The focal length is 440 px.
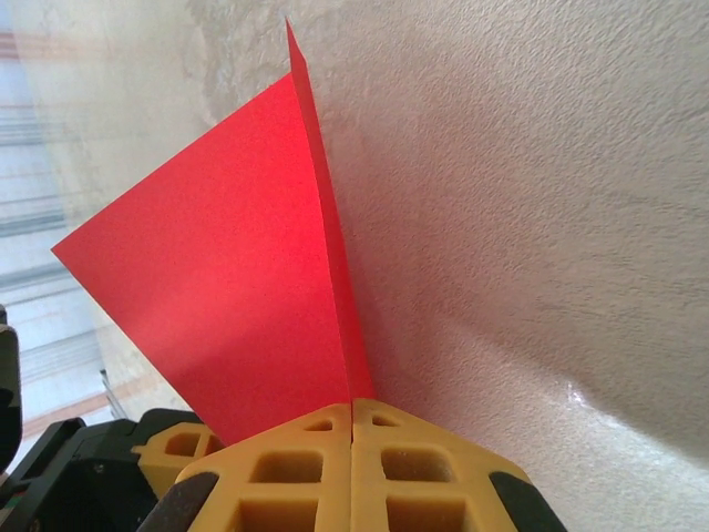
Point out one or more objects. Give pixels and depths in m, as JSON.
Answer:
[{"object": "red wing", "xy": [222, 277], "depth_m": 0.122}]

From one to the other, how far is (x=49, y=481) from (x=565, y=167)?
0.538 feet

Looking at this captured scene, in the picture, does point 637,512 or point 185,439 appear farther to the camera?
point 185,439

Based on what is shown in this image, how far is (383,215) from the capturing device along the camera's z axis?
12.1cm

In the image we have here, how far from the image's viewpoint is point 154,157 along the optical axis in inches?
9.81

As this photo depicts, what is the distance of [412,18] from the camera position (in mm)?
98

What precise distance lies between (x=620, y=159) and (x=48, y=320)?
731mm

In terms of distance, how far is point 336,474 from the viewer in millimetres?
63

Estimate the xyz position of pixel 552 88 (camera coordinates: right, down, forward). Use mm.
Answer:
(37, -32, 80)

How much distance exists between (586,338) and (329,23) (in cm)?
10.1

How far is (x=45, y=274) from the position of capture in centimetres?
60.2

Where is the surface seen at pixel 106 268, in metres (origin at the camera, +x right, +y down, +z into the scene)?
(-0.072, 0.002, 0.128)

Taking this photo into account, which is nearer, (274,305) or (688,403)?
(688,403)

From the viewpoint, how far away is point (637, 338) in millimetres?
80

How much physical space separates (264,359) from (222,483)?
6.3 cm

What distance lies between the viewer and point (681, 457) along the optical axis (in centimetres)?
7.9

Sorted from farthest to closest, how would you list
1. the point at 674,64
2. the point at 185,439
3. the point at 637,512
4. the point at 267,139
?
the point at 185,439 → the point at 267,139 → the point at 637,512 → the point at 674,64

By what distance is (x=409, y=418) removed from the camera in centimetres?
8.2
